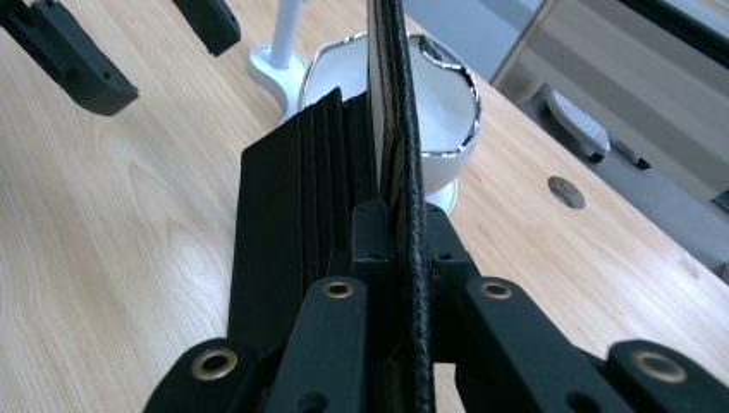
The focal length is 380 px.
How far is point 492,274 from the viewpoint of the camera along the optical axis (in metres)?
0.310

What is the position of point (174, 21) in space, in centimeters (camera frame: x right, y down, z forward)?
(-19.8, -19.3, 38.7)

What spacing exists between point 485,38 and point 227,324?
148.4 cm

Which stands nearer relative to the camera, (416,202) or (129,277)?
(416,202)

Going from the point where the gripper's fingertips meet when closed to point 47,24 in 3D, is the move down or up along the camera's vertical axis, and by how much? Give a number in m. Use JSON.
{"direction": "up", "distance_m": 0.069}

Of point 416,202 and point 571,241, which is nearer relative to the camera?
point 416,202

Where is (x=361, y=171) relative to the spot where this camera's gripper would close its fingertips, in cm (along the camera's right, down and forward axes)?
(-1.0, -2.3, 6.3)

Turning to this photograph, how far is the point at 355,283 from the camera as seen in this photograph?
7.4 cm

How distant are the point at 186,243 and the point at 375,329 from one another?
20.0cm

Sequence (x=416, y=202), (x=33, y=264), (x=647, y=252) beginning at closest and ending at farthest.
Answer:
(x=416, y=202), (x=33, y=264), (x=647, y=252)

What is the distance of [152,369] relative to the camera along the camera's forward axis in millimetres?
192

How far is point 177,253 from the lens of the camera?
0.770ft

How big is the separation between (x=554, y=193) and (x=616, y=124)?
1.036 meters

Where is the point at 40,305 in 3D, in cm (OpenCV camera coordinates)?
(-16.8, 5.2, 19.3)

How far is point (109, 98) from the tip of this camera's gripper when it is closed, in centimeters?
12.2

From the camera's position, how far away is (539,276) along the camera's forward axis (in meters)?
0.328

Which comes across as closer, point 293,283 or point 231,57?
point 293,283

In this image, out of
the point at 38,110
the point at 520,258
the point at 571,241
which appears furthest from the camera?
the point at 571,241

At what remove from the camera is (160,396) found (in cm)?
5.1

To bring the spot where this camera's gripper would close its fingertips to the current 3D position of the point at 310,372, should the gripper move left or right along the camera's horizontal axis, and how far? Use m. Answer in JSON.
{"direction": "left", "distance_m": 0.016}

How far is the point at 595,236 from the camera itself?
39.3 cm

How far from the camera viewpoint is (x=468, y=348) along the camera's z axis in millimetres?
69

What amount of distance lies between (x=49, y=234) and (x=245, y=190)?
11.4 centimetres

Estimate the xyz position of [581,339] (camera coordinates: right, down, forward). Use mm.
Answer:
(175, 107, 298)

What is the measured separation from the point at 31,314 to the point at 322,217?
0.157m

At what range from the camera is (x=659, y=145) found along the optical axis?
3.770 ft

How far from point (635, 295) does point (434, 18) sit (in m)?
1.462
